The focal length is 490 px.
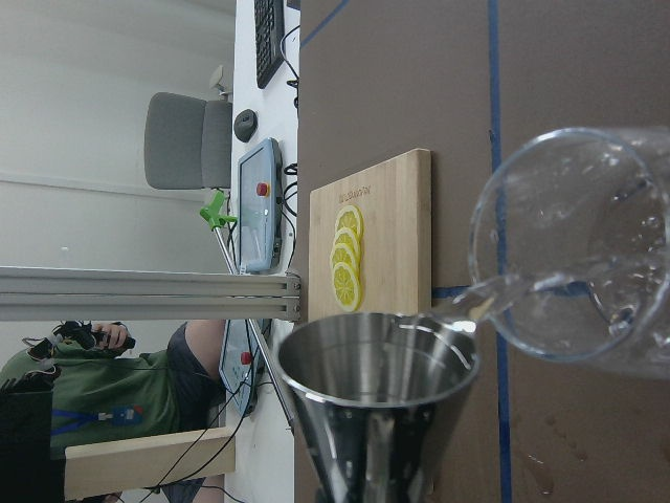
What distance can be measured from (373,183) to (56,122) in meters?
2.349

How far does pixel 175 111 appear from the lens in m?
2.218

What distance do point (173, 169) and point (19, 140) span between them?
2.499ft

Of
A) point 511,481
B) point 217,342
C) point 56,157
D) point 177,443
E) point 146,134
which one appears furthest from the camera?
point 56,157

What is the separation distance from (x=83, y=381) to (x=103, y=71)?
5.688 feet

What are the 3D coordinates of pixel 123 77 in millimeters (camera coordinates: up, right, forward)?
(921, -1104, 2528)

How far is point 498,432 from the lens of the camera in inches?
15.47

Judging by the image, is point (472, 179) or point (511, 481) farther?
point (472, 179)

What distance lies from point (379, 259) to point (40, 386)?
3.183ft

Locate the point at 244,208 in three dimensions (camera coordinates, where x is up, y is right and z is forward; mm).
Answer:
(116, -228, 1221)

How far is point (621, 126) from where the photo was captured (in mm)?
318

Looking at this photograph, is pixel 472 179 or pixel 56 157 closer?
pixel 472 179

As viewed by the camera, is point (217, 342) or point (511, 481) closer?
point (511, 481)

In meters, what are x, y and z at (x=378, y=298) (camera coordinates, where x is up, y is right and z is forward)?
(-0.047, 0.046, 0.524)

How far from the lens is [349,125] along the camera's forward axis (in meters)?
0.631

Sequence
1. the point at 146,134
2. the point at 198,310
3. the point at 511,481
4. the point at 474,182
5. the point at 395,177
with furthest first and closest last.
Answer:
the point at 146,134 → the point at 198,310 → the point at 395,177 → the point at 474,182 → the point at 511,481

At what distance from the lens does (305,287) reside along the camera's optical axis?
2.291ft

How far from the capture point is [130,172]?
8.188 feet

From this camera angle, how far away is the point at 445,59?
1.552 feet

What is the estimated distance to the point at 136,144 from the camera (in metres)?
2.526

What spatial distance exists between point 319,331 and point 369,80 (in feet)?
1.485

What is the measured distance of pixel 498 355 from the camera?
0.398m

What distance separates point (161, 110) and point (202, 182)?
36.7 cm
